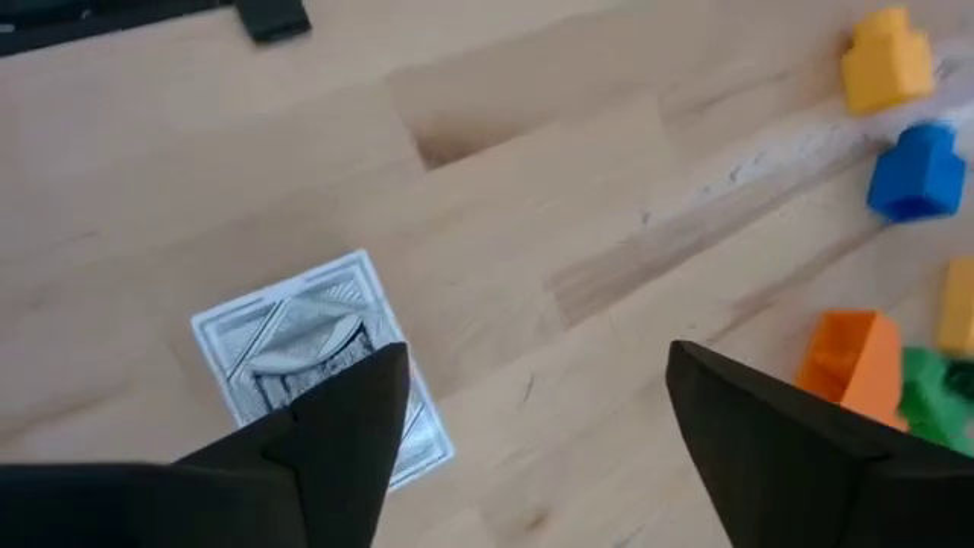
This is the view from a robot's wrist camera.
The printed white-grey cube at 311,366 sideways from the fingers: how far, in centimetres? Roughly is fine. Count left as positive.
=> 8
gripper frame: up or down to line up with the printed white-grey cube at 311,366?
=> down
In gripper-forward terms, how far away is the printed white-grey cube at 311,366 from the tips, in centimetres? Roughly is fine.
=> 6
